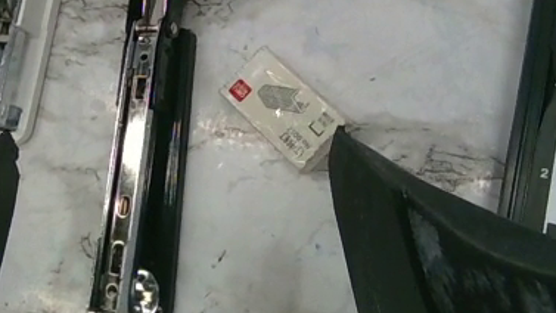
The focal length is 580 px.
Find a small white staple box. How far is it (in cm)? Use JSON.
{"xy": [280, 105], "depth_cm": 26.3}
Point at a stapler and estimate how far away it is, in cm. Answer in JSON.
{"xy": [146, 58], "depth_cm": 28.2}
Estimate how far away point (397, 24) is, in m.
0.271
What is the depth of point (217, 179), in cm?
28.1
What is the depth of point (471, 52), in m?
0.257
